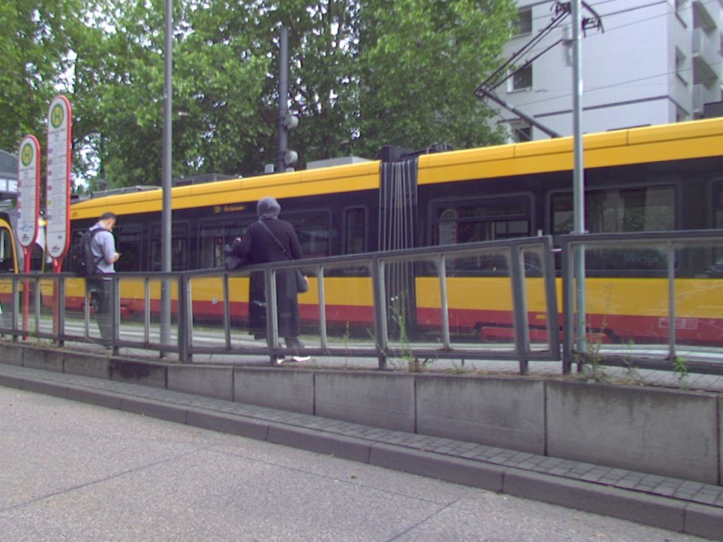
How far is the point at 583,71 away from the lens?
4856mm

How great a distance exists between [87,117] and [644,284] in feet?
94.6

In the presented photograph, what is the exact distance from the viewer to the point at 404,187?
1239 cm

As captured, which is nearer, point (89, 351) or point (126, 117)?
point (89, 351)

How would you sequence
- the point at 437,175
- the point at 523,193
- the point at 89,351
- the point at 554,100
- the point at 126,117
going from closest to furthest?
the point at 89,351 < the point at 523,193 < the point at 437,175 < the point at 126,117 < the point at 554,100

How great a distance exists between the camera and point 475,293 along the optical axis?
11497 mm

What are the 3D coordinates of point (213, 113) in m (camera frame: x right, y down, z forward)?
(-5.81, -6.03, 26.33)

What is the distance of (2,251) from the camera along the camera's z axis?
21.0 m

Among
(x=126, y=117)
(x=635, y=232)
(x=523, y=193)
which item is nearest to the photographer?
(x=635, y=232)

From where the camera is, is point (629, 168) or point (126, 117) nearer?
point (629, 168)

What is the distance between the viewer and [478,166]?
37.8 ft

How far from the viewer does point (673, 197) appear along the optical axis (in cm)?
1212

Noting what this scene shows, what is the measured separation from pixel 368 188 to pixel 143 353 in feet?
19.9

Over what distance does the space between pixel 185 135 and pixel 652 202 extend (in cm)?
1804

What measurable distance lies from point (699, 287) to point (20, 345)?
29.9 feet

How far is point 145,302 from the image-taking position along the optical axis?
741cm

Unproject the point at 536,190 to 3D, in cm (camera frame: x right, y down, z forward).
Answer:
(265, -121, 1091)

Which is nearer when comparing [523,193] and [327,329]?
[327,329]

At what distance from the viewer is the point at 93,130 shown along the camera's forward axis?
34.7 meters

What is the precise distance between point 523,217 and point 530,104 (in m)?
25.8

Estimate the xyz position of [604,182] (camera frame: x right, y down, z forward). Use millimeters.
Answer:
(3488, -1261, 10406)

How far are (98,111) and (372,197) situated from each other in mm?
29074

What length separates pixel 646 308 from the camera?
10089mm
